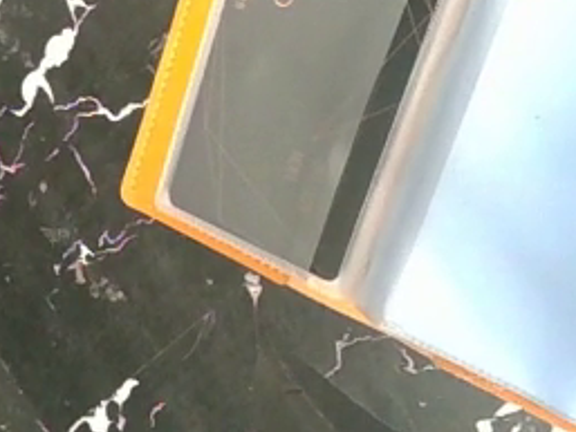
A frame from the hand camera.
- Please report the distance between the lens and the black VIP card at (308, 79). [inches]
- 9.6 inches
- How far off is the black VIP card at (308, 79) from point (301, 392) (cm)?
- 13.8 centimeters
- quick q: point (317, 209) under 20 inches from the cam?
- yes
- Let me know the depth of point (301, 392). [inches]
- 4.6 inches
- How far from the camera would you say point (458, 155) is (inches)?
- 9.0 inches
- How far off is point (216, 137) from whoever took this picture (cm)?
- 25.9 centimeters
